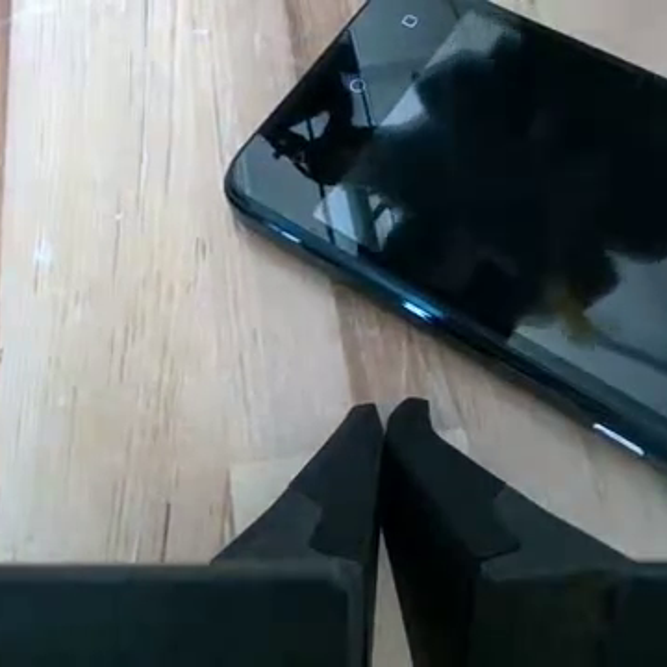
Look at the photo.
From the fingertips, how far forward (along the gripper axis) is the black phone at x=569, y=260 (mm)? 26 mm.
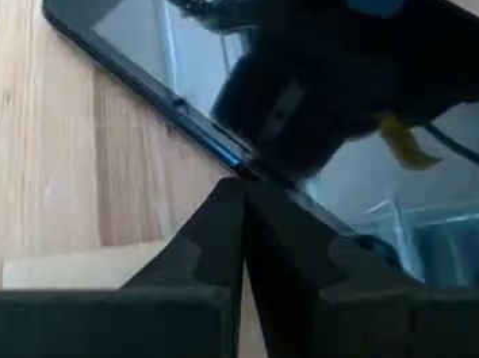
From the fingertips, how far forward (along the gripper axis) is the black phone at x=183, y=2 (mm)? 48 mm.
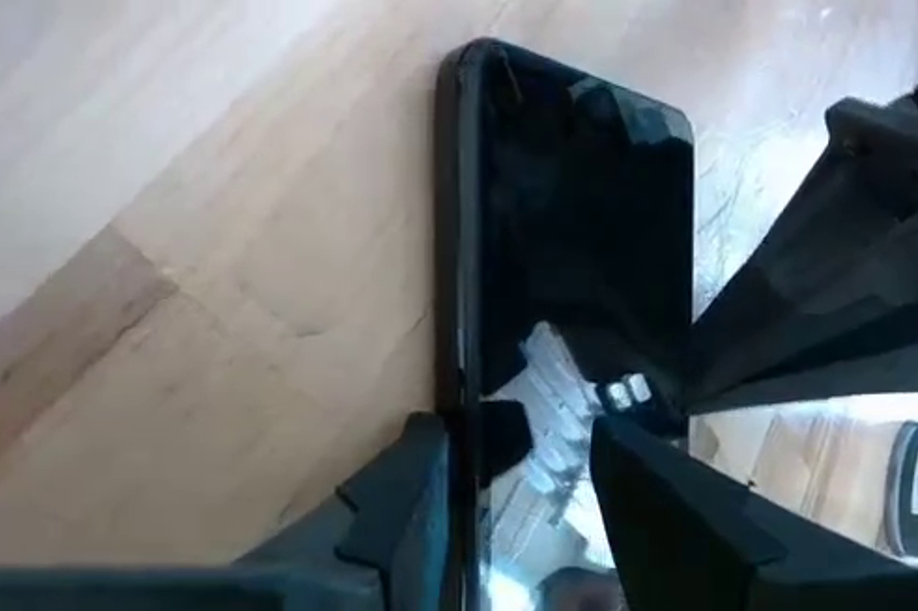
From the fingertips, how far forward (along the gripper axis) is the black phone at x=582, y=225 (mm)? 19 mm.
